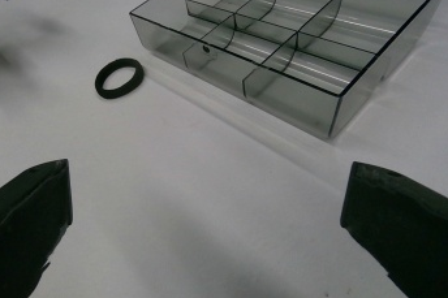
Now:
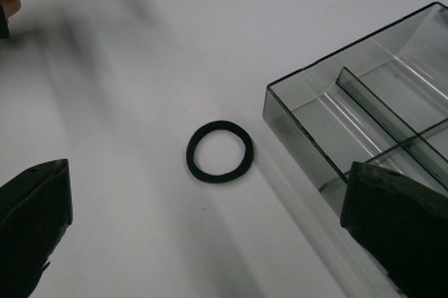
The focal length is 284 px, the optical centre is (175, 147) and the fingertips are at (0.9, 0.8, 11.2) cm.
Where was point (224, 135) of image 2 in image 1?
[121, 70]
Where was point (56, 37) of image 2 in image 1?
out of view
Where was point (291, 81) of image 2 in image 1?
[147, 8]
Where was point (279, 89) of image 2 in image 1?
[140, 11]
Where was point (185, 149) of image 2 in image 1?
[94, 87]
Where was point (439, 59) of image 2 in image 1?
out of view
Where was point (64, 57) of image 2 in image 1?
out of view
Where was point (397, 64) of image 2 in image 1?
out of view
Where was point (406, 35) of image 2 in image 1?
out of view
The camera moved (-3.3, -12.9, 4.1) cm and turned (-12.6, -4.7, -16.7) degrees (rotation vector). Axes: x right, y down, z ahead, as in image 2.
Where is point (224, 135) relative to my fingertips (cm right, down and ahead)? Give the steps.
Match in image 1: (121, 70)
Lens distortion: small
Corrected for the turn = (121, 70) rotated by (12.6, 4.7, 16.7) degrees = (177, -11)
Disparity in y = -11 - 135 = -146 px
Pixels from centre = -11 - 147 = -158 px
Depth = (focal length * move down - pixels from centre * move ahead) / disparity = (284 * (-12.9) - (-158) * 4.1) / (-146) = (-3663.6 - (-647.8)) / (-146) = -3015.8 / (-146) = 20.7 cm
Right of the camera = (x - centre x) * depth / focal length = (224 - 175) * 20.7 / 284 = 3.6 cm
Down from the camera = (y - centre y) * depth / focal length = (135 - 147) * 20.7 / 284 = -0.9 cm
From the fingertips = (right, down, depth) - fingertips = (3.6, -0.9, 20.7) - (0.9, 0.8, 11.2) = (2.7, -1.7, 9.5) cm
Between the fingers? no
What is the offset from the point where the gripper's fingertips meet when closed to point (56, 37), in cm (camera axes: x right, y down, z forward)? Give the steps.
Match in image 1: out of view, so can't triangulate
Estimated depth: about 29.5 cm
Right of the camera: about -12.5 cm
Down from the camera: about -11.6 cm
From the fingertips = (right, down, depth) - fingertips = (-12.5, -11.6, 29.5) - (0.9, 0.8, 11.2) = (-13.4, -12.4, 18.3) cm
Between the fingers? no
